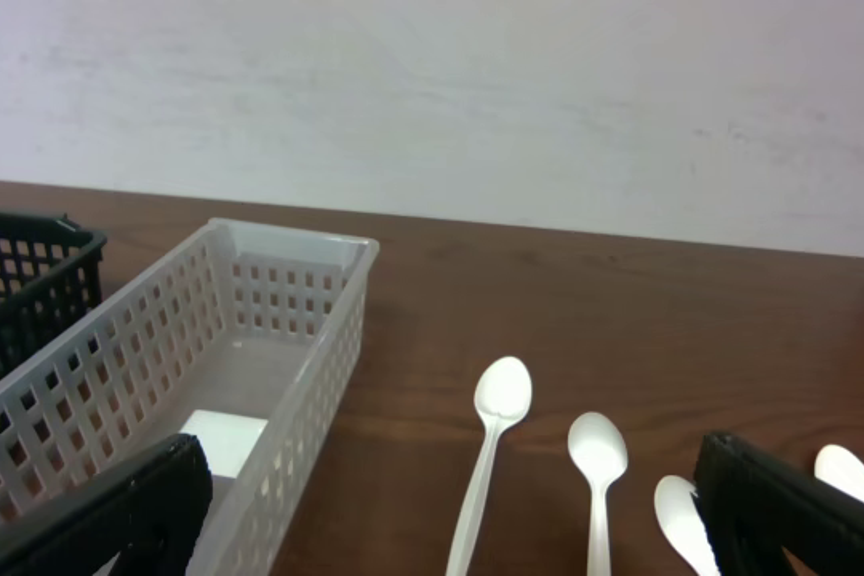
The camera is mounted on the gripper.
Lateral offset, tool tip to the white spoon near (842, 471)? Report lengths in cm.
Answer:
The side-to-side move that centers the gripper on the white spoon near (842, 471) is 24.9cm right.
How far should I advance the hand so its fingertips are level with the white spoon near (842, 471)? Report lengths in cm.
Answer:
The fingertips would draw level with the white spoon near (842, 471) after a forward move of 17.4cm.
